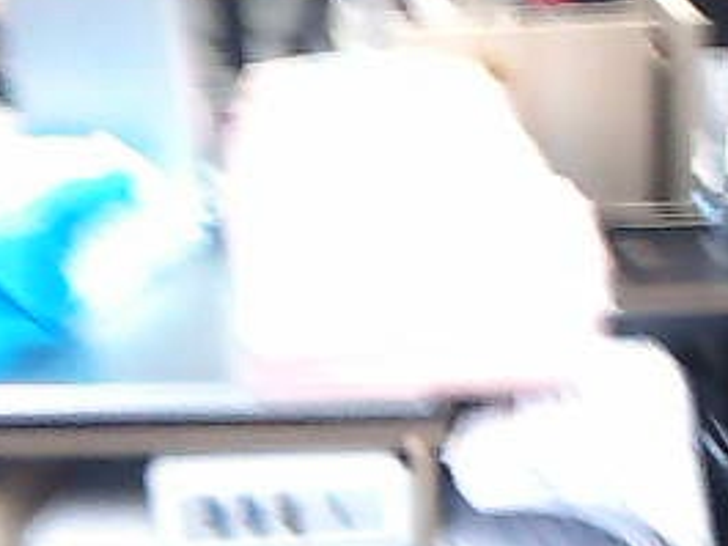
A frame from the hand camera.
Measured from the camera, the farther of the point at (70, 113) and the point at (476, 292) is the point at (70, 113).
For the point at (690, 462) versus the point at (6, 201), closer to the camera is the point at (690, 462).
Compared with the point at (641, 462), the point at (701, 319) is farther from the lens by 8.5 cm.
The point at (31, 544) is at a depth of 42.6 cm.
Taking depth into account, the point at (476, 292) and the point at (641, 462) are 6.8 cm apart.
